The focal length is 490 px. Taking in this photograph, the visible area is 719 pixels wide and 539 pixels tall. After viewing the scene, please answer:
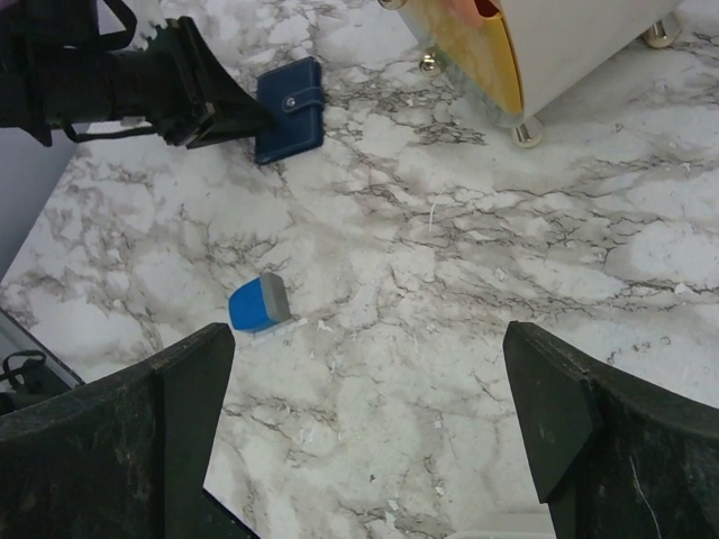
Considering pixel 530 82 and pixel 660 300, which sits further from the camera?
pixel 660 300

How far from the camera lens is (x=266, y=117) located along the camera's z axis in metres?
0.499

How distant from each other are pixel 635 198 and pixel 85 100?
419 mm

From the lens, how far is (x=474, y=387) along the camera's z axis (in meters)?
0.354

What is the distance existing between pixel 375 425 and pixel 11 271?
564 mm

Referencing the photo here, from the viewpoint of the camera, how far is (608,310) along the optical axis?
1.074 feet

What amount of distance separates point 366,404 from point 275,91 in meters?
0.336

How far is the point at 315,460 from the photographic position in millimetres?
395

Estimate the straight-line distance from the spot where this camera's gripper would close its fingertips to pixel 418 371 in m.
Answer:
0.240

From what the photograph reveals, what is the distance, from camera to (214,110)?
1.432 ft

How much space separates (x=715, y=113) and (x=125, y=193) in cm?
60.6

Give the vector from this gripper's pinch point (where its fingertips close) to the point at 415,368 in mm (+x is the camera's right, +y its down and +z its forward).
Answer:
(41, 58, 230)

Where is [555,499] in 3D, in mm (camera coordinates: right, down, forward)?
(44, 52, 106)

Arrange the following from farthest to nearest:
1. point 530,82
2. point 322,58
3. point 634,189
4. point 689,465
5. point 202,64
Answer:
point 322,58 > point 202,64 > point 634,189 > point 530,82 > point 689,465

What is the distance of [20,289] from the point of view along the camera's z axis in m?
0.648

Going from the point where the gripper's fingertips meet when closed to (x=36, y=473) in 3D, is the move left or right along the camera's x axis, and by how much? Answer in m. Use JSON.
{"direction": "left", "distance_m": 0.047}

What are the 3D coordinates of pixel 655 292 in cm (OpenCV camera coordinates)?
(20.2, 1.6, 31.7)

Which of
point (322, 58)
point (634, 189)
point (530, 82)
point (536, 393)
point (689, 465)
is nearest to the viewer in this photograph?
point (689, 465)

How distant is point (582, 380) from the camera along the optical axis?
0.302ft

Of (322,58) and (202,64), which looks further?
(322,58)

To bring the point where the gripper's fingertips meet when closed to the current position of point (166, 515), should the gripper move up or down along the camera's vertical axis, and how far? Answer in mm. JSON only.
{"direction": "down", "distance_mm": 34}

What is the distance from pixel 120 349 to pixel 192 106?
273mm

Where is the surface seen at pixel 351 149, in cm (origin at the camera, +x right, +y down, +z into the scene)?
(-0.7, -11.5, 47.0)

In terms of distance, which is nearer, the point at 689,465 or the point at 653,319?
the point at 689,465

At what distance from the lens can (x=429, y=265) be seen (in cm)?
39.8

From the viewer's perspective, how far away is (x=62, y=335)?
23.04 inches

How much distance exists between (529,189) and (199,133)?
297 mm
